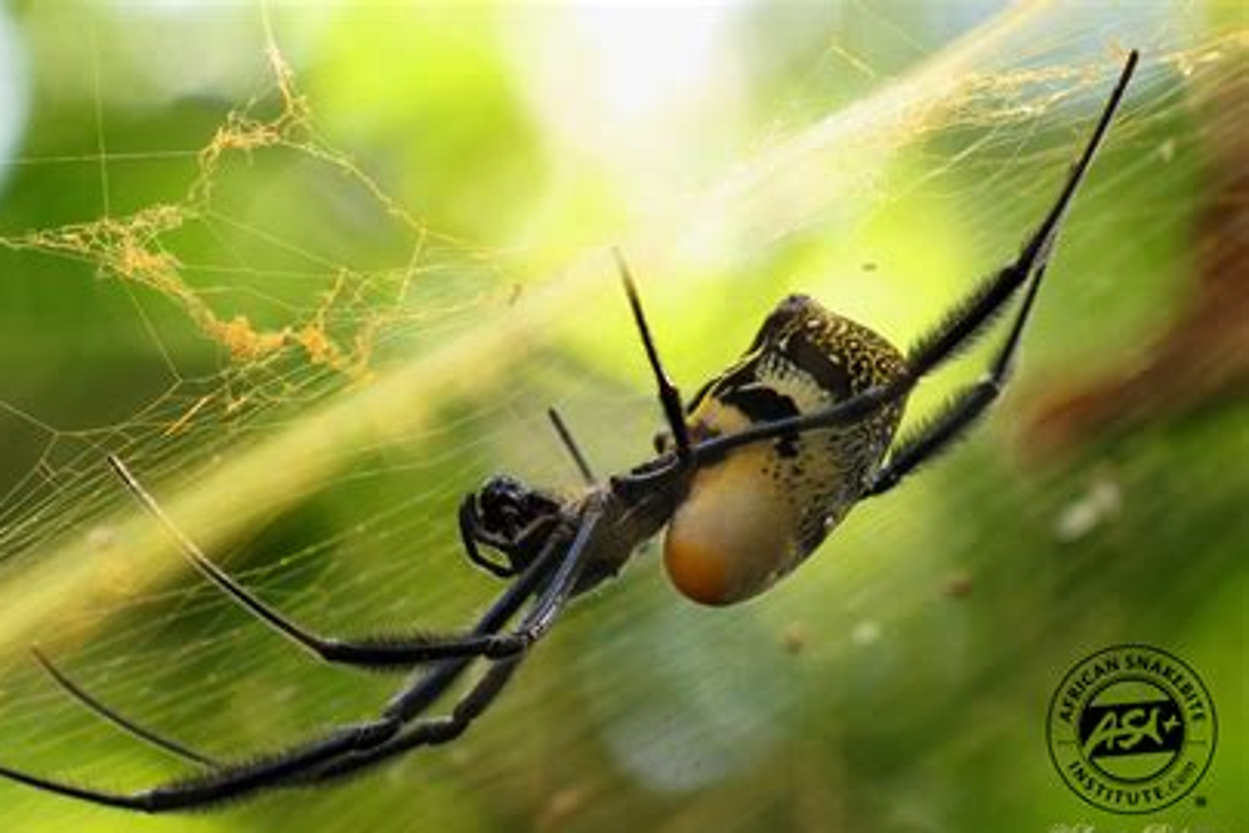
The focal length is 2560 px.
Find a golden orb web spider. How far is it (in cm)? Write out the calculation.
Pixel: (568, 544)
Edge pixels: (60, 794), (1133, 63)
Size in the image = √((1133 − 60)² + (794 − 63)²) = 1298 px
Physical size ≈ 7.7 cm
Depth = focal length × physical size ÷ size in the image = 2560 × 7.7 ÷ 1298 = 15.2 cm
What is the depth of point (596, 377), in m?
0.180
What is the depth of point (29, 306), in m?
0.184
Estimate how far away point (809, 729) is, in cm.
19.5
